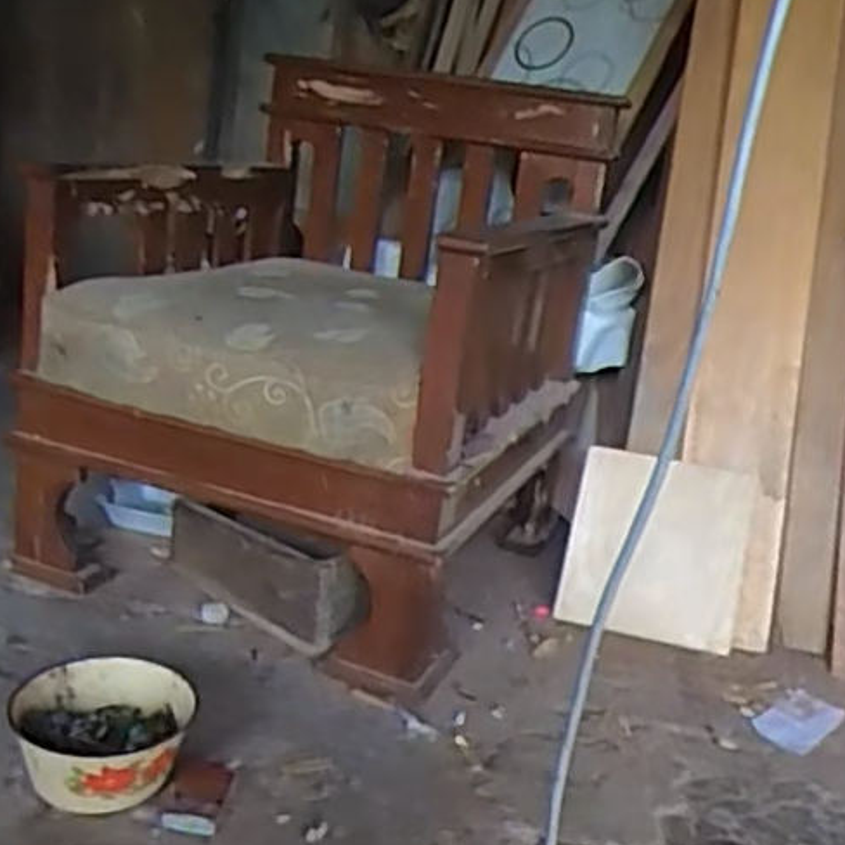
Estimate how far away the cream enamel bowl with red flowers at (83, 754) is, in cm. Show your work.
Opposite edges: (7, 713), (196, 713)
True span ≈ 19.9 cm
Span in the image = 196 - 7 = 189 px
Focal length ≈ 1030 px
Depth = focal length * true span / span in the image = 1030 * 19.9 / 189 = 108.4 cm
